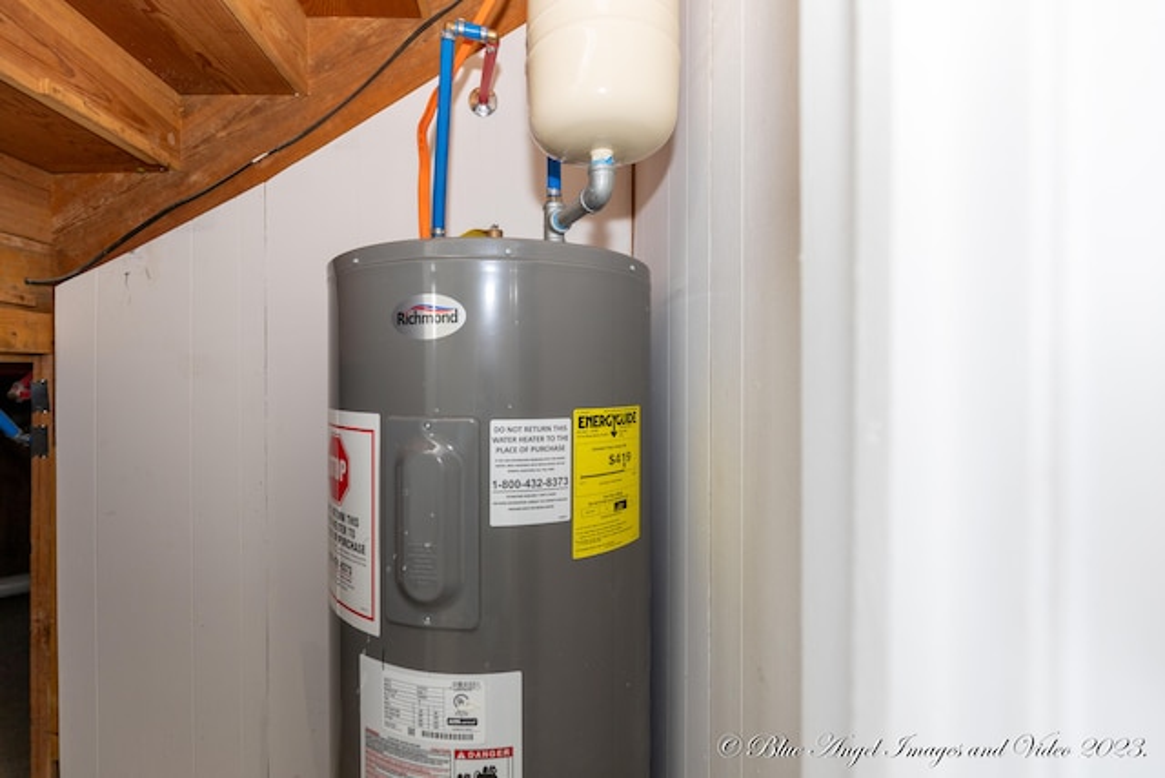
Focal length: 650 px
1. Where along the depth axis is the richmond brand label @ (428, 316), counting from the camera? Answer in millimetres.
780 millimeters
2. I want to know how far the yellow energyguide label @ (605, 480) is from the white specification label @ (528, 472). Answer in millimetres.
106 millimeters
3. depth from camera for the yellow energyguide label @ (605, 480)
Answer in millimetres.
833 millimeters
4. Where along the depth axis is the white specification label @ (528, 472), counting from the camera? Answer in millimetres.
786 millimeters
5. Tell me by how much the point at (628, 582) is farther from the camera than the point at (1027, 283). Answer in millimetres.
413 millimeters
